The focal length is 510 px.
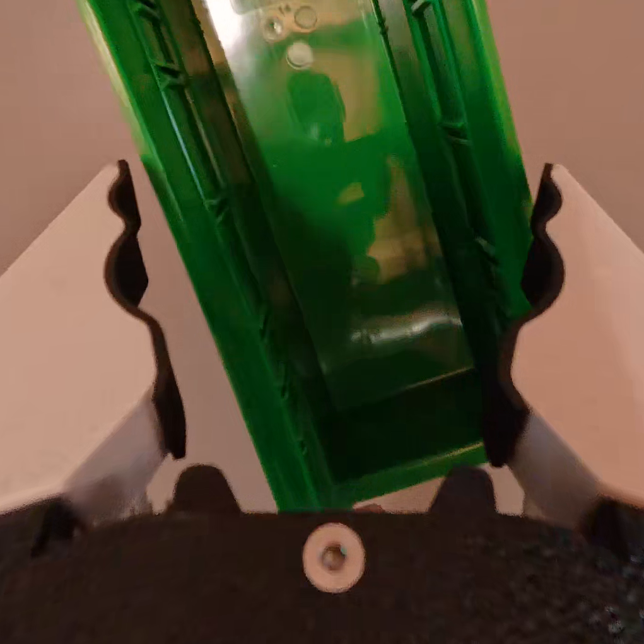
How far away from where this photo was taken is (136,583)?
5.5 cm

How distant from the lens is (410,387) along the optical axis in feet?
0.893

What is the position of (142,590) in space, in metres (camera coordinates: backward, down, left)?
(-0.055, 0.024, 0.017)

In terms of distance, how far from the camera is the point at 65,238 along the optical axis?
3.92 inches

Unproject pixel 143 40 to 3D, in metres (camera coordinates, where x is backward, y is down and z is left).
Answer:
(-0.141, -0.086, 0.054)

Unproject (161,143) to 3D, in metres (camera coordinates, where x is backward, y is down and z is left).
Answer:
(-0.137, -0.051, 0.045)

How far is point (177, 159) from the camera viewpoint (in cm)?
14.5

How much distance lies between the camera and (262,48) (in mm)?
199

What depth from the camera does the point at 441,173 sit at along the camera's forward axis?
7.75 inches

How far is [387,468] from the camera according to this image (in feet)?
0.795

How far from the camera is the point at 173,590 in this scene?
0.180ft

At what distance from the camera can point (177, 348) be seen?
37.2 centimetres
